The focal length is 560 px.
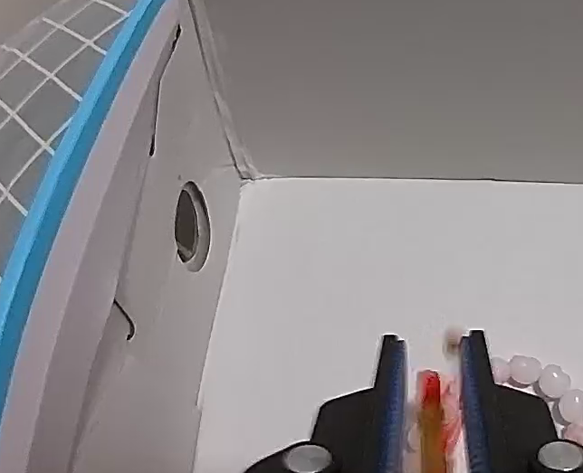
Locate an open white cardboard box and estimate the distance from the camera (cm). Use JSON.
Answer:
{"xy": [525, 81], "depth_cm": 20.0}

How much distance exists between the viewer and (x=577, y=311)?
20.6 cm

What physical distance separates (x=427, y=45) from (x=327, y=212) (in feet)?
0.297

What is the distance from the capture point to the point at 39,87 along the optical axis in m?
0.343

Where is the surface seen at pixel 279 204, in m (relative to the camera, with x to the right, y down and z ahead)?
(-0.006, -0.015, 0.261)

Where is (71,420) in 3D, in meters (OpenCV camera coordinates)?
(-0.056, 0.044, 0.124)

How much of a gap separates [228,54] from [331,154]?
0.068 meters

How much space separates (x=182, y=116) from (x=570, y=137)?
16.3 centimetres

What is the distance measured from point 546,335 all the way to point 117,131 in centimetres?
17.3

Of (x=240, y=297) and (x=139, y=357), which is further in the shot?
(x=240, y=297)

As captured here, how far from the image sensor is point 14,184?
0.980 ft

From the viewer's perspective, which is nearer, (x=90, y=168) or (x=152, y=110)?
(x=90, y=168)

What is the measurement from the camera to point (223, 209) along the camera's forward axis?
0.247 meters

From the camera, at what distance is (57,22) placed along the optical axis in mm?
388

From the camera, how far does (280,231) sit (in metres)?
0.253

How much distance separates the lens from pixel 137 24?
15.6cm

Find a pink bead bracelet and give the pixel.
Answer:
[561,389]

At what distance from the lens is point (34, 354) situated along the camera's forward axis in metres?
0.111
